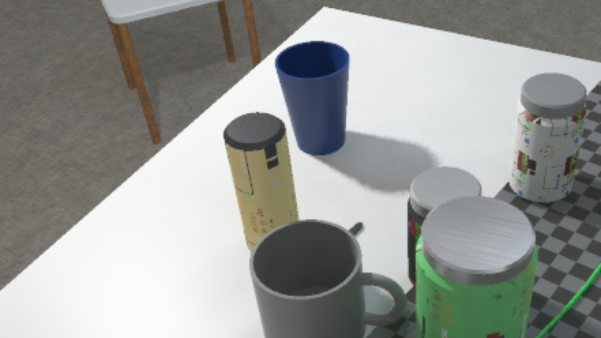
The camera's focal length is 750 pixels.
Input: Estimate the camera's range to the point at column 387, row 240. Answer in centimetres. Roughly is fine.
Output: approximately 71 centimeters
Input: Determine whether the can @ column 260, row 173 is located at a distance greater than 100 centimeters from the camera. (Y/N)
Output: N
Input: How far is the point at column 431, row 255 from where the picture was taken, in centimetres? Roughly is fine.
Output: approximately 51 centimeters
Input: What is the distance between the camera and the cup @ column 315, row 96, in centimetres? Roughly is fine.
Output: approximately 77 centimeters
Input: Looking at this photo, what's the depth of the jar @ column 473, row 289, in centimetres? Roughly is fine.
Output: approximately 50 centimeters
